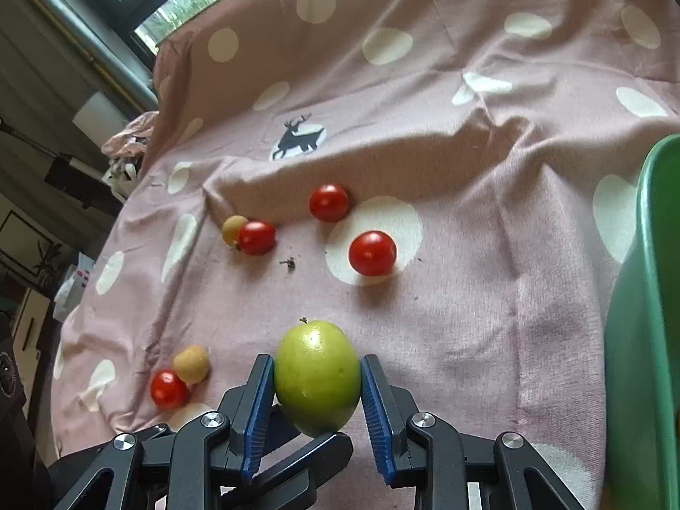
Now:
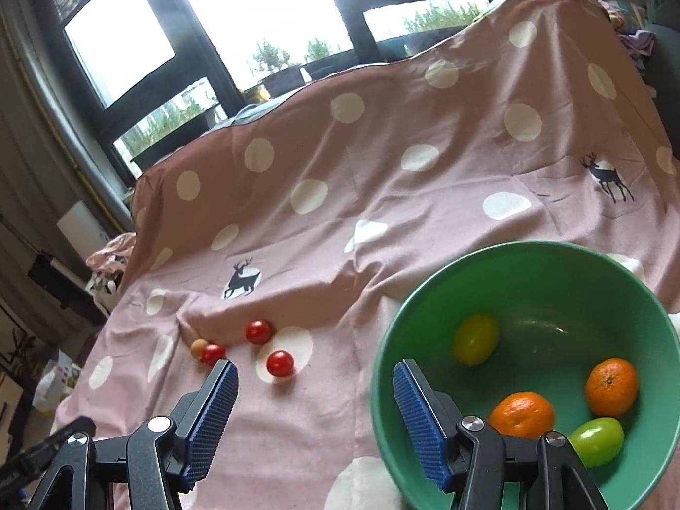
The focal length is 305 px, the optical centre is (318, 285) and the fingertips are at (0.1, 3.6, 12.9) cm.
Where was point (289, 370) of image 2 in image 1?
[389, 264]
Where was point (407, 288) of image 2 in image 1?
[572, 161]
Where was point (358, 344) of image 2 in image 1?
[512, 233]
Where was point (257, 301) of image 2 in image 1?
[329, 156]
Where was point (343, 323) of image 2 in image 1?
[478, 197]
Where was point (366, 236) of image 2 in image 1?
[487, 87]
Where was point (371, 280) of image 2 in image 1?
[519, 139]
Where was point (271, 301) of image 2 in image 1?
[354, 157]
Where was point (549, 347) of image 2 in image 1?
out of view
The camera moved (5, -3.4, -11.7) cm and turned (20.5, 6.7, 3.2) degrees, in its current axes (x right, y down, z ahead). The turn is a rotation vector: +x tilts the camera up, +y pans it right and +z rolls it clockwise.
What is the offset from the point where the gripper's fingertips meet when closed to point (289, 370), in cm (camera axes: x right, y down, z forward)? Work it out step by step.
Match in image 1: (389, 264)
Lens distortion: small
With the camera's turn undone = (389, 264) rotated by (-20.5, -6.7, -3.2) degrees = (356, 372)
Shift in x = 356 − 289 = 67 px
Pixels from centre = 356 − 318 = 38 px
Depth = (focal length × move right − pixels from centre × move ahead) / shift = (305 × 5 − 38 × (-11.7)) / 67 = (1525 − (-444.6)) / 67 = 1969.6 / 67 = 29.4 cm
Right of the camera ≈ -2.9 cm
Down from the camera ≈ 8.5 cm
From the fingertips = (right, down, depth) − fingertips = (-2.9, 8.5, 29.4) − (0.1, 3.6, 12.9) = (-3.0, 4.9, 16.5) cm
Is that point where the fingertips would close? no
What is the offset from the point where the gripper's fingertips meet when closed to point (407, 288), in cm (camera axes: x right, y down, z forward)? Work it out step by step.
Match in image 1: (572, 161)
Lens distortion: too large to triangulate
Depth ≈ 27.5 cm
Right of the camera ≈ 8.2 cm
Down from the camera ≈ 0.3 cm
From the fingertips = (right, down, depth) − fingertips = (8.2, 0.3, 27.5) − (0.1, 3.6, 12.9) = (8.1, -3.3, 14.6) cm
Is that point where the fingertips would close? no
